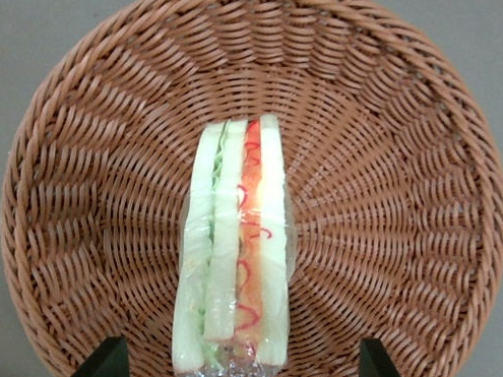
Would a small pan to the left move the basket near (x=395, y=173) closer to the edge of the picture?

yes

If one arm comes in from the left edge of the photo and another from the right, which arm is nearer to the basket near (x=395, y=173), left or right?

right

